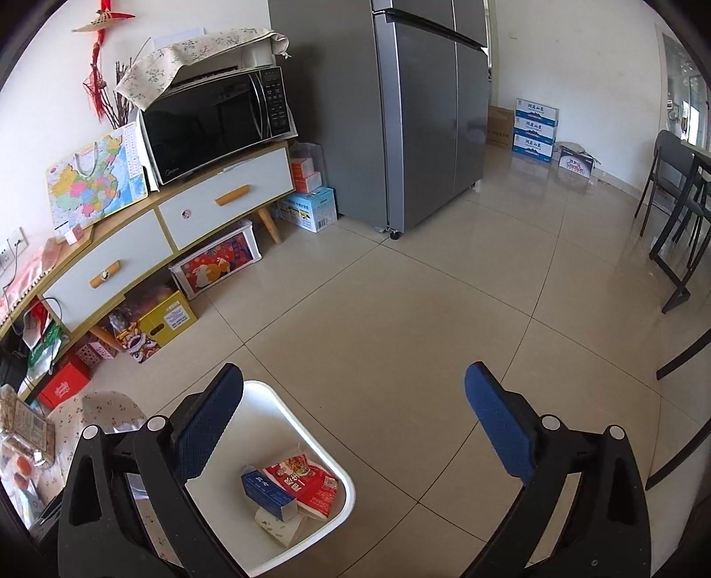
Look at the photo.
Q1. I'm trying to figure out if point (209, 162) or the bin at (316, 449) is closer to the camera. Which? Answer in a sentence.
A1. Checking point (209, 162) against the bin at (316, 449), the one with less depth is the bin at (316, 449).

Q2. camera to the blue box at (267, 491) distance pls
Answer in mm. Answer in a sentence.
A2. In this image, the depth of the blue box at (267, 491) is roughly 368mm.

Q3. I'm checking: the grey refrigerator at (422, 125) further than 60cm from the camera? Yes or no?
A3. Yes.

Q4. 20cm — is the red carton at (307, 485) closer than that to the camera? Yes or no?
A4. No.

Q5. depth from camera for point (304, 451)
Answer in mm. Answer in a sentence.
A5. Relative to the camera, point (304, 451) sits at a depth of 442mm.

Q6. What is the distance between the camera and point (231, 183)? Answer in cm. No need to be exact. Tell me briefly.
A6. In camera coordinates, point (231, 183) has a depth of 77cm.

